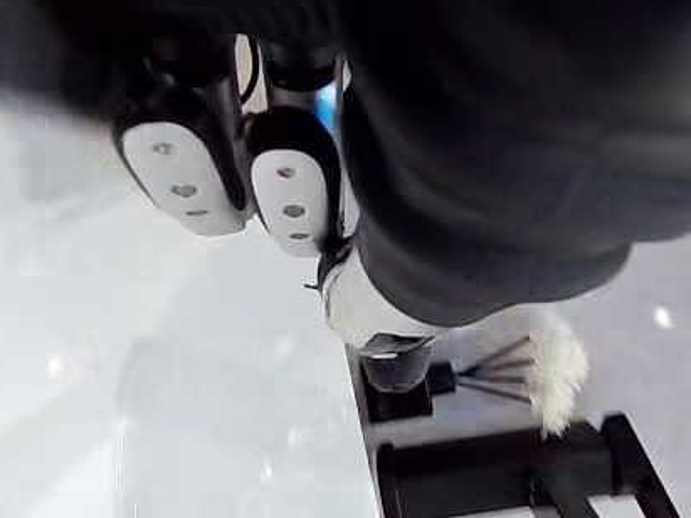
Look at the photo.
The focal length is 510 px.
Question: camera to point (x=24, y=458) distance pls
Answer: 3.6 in.

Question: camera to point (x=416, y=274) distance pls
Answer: 3.1 in.

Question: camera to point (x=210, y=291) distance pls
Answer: 6.5 in.

